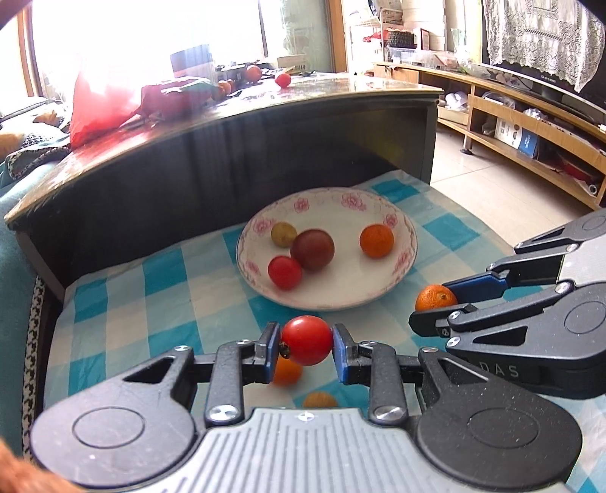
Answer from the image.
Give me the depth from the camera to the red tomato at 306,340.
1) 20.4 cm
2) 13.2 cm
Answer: 2
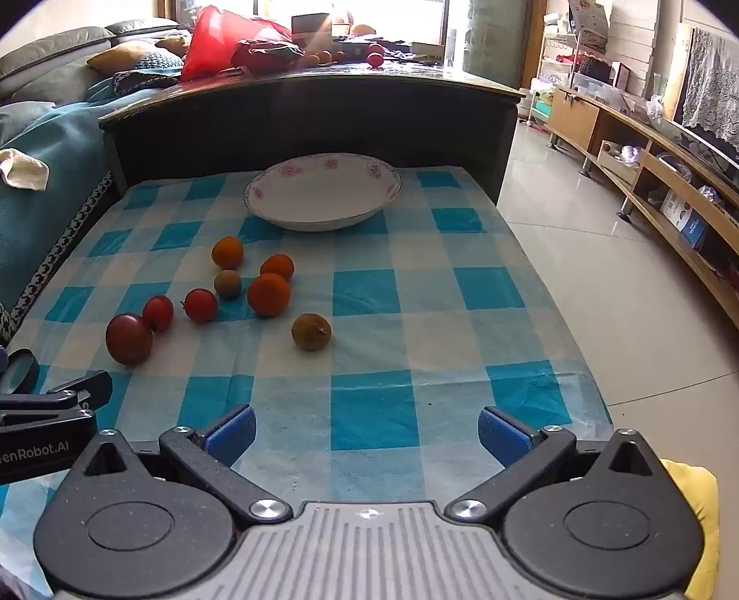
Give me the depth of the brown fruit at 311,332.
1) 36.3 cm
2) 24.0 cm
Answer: 2
